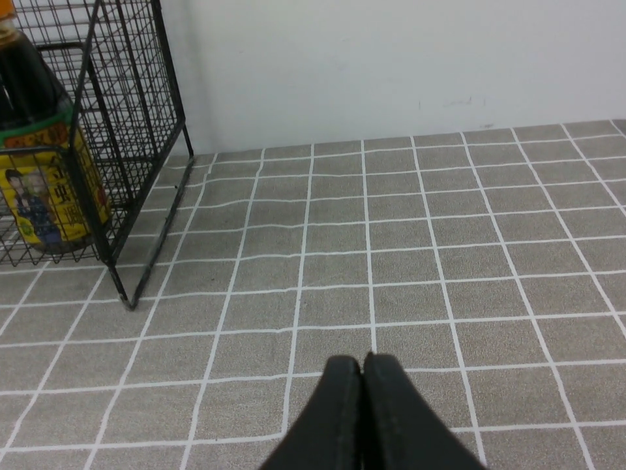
Query: From the camera, how far is point (430, 401)?
Result: about 0.311 m
Query: From the camera, how far is point (554, 355)?
Result: about 0.329 m
Query: From the camera, how far is point (82, 422)?
Result: about 0.324 m
Query: From the camera, how far is point (317, 242)?
Result: about 0.446 m
Query: From the camera, how far is point (480, 143)?
Result: about 0.556 m
Query: From the camera, how far is point (265, 127)?
Result: about 0.587 m
Query: distance camera point (488, 437)
Result: about 0.289 m
